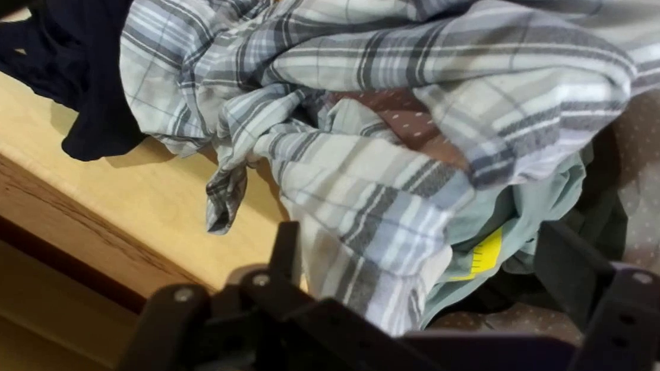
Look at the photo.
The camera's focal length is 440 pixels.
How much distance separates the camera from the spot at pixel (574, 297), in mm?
131 mm

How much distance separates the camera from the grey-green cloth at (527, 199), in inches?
13.1 in

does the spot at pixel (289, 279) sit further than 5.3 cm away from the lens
yes

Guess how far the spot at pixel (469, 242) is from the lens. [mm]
333 mm

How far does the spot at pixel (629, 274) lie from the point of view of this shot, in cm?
11.5 cm

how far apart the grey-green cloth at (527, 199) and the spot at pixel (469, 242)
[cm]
5.6 cm

